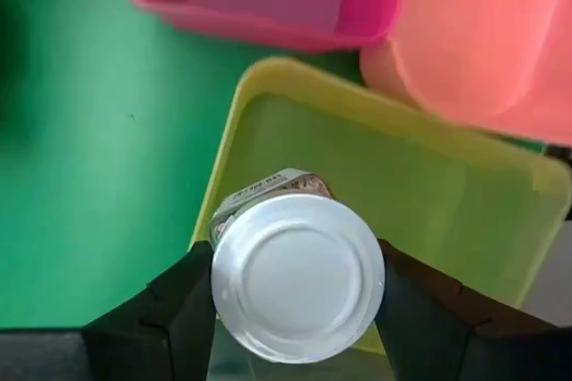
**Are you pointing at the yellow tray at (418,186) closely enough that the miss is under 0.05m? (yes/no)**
No.

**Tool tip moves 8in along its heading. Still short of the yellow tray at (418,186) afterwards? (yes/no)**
No.

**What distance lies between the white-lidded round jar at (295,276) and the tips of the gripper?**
My estimate: 2cm.

